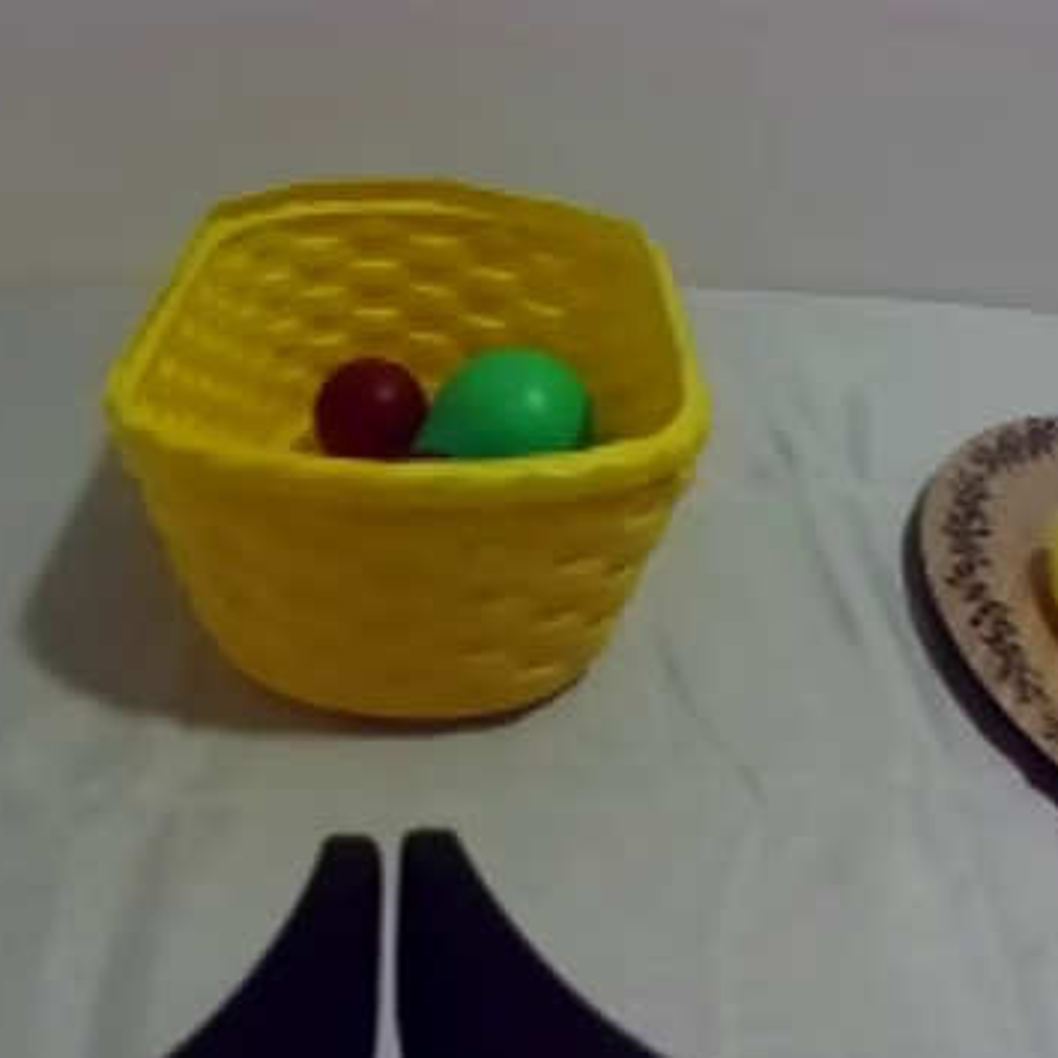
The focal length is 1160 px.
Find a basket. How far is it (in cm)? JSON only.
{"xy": [407, 587], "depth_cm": 33.5}
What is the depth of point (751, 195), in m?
0.638
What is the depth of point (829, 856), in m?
0.329
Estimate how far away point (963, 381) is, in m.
0.569
